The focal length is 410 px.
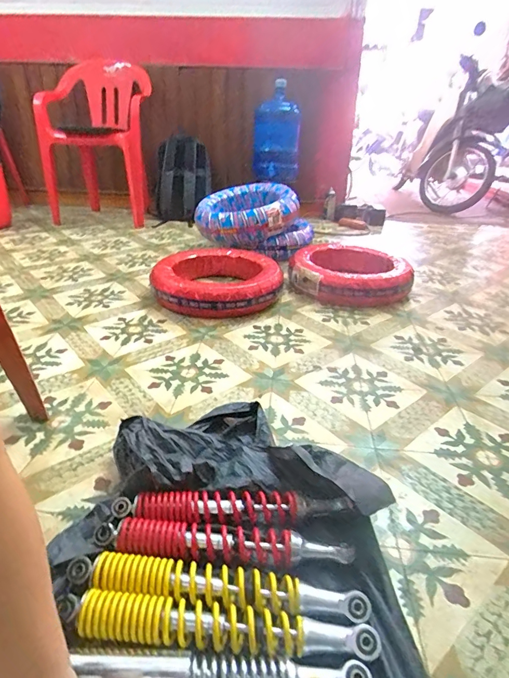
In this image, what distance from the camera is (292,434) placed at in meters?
0.777

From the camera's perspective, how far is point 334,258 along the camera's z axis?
1.597 m

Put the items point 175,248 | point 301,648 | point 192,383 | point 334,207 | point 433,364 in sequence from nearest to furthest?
point 301,648 < point 192,383 < point 433,364 < point 175,248 < point 334,207

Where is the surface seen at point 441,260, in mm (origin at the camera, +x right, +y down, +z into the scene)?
(853, -359, 1852)

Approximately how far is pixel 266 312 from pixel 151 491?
0.761 m

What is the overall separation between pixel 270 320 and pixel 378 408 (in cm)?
47.5

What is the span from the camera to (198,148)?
246.5 cm

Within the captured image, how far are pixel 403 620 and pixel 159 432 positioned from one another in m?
0.433

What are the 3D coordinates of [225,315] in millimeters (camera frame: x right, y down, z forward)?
(-84, -69, 1188)

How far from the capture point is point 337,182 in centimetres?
241.8

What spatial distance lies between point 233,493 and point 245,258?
3.263ft

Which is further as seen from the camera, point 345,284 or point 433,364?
point 345,284

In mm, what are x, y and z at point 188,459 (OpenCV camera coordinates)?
(-104, 189, 639)

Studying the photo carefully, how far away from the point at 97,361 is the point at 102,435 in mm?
289

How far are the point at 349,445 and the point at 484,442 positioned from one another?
0.258 metres

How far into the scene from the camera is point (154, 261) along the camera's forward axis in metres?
1.679

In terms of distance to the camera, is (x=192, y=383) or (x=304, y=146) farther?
(x=304, y=146)

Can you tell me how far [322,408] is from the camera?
0.858 m

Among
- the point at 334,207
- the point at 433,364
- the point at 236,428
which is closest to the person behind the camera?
the point at 236,428

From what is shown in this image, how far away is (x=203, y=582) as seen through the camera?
49.4cm

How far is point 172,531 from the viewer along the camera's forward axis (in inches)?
21.58

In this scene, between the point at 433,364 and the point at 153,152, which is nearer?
the point at 433,364

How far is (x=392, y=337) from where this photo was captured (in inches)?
44.73
